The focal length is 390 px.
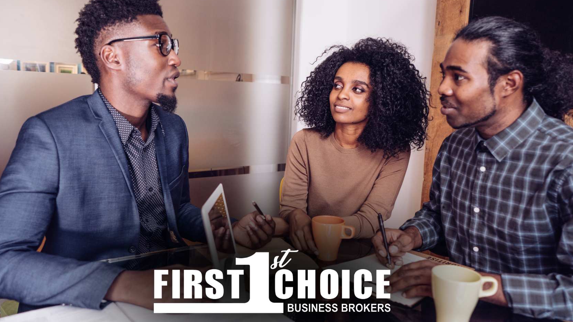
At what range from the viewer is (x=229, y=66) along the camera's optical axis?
10.2 ft

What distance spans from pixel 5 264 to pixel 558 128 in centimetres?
159

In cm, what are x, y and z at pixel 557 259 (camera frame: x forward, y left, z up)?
(118, -79, -29)

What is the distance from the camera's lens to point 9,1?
2.18 m

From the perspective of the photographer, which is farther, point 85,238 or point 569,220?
point 85,238

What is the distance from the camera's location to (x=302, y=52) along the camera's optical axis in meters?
3.47

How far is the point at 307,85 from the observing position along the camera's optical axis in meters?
2.40

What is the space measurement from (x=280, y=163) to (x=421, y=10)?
66.2 inches

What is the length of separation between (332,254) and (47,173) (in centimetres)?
89

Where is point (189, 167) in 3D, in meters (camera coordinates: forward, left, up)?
(3.07, 0.76, -0.05)

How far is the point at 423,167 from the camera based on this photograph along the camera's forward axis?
9.72ft

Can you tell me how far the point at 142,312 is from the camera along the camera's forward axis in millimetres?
849

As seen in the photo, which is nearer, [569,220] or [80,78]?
[569,220]

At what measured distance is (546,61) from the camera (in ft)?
4.42

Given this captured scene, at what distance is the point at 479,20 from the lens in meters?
1.34

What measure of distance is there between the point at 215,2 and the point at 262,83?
2.44 feet

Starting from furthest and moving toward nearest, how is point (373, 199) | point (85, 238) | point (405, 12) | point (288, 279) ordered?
point (405, 12) → point (373, 199) → point (85, 238) → point (288, 279)

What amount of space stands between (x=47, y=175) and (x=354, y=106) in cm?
135

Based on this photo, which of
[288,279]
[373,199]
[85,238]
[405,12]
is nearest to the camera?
[288,279]

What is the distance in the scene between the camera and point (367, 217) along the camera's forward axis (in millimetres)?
1721

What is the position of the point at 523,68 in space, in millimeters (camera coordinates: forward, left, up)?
(1294, -760, 298)

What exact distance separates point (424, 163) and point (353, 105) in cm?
120
